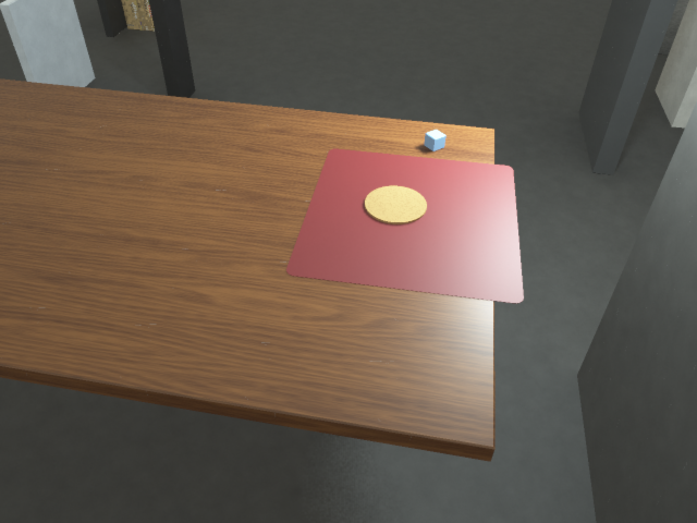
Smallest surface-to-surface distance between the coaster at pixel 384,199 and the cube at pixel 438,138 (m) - 0.138 m
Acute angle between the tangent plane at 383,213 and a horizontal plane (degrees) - 1 degree
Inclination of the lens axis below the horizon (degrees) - 42 degrees
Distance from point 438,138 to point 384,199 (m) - 0.198 m
